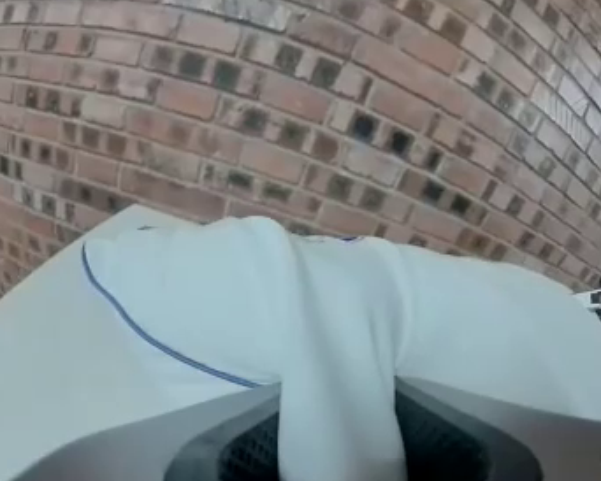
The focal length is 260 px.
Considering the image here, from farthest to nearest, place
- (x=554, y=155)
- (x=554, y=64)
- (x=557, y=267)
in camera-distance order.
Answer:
(x=557, y=267) → (x=554, y=155) → (x=554, y=64)

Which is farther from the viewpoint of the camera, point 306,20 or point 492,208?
point 492,208

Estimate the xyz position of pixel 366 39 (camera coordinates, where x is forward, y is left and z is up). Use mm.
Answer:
(390, -102, 353)

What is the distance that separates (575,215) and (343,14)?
0.756 m

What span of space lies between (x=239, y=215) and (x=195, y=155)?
0.142 meters

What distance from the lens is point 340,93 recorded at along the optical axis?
0.433 metres

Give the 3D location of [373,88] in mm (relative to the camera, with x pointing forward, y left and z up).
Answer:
(425, -122, 274)

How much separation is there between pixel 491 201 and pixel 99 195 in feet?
2.840

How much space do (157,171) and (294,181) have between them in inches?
10.79

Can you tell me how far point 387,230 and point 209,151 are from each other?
0.387 meters

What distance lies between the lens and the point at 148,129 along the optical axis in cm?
46.7

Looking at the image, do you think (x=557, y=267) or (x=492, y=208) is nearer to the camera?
(x=492, y=208)

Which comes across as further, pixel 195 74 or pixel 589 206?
pixel 589 206

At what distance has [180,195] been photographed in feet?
1.709

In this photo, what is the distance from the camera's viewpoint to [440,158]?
46.9 centimetres

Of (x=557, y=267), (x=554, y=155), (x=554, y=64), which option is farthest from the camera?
(x=557, y=267)

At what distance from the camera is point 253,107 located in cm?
45.0

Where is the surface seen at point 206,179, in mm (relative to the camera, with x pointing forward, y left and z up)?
(507, 183, 117)

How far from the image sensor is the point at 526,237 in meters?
0.528

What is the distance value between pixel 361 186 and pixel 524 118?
1.291 ft

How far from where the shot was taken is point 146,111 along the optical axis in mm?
453

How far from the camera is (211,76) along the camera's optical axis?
1.405 ft

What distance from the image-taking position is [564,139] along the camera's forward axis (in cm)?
41.6
